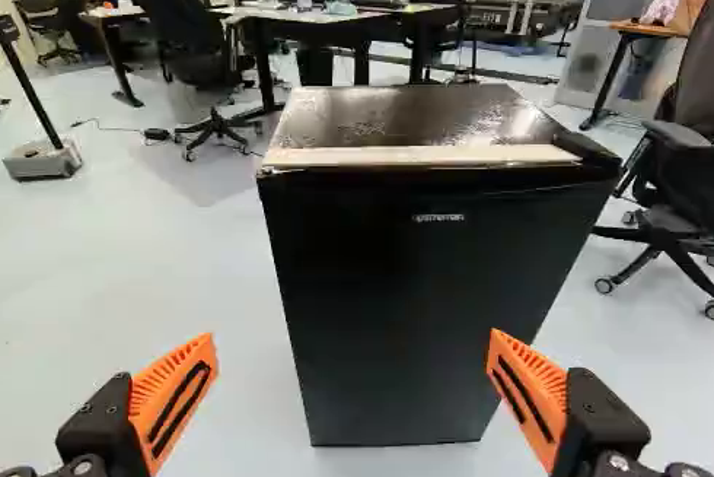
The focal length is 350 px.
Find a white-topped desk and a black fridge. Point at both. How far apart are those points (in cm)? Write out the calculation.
White-topped desk: pixel (375, 19), depth ≈ 178.9 cm
Black fridge: pixel (433, 311), depth ≈ 59.9 cm
Gap in the image plane ≈ 135.3 cm
Depth gap = 178.9 - 59.9 = 119.0 cm
Total distance = √(gap in the image plane² + depth gap²) = √(135.3² + 119.0²) = 180.2 cm
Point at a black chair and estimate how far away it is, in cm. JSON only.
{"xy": [171, 3], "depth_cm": 171.7}
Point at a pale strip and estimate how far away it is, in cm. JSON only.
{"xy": [418, 156], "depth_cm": 47.5}
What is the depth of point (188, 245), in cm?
167.3
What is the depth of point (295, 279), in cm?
54.5
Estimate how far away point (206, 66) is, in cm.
192.9
